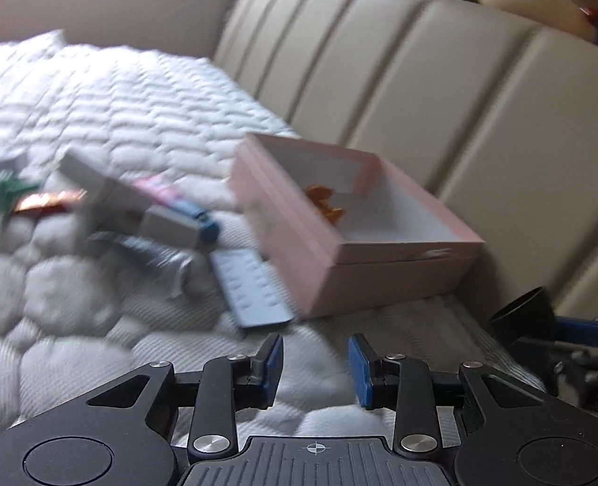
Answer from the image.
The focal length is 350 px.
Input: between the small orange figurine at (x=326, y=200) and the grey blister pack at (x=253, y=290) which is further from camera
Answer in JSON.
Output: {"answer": "small orange figurine"}
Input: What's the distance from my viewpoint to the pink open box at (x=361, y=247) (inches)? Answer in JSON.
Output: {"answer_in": 9.2}
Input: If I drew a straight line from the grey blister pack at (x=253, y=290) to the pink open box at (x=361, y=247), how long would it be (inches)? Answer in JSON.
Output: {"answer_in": 3.3}
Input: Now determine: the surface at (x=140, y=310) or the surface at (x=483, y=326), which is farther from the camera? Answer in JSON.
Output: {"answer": "surface at (x=483, y=326)"}
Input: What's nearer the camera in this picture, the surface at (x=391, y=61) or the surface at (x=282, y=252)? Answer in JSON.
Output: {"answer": "surface at (x=282, y=252)"}
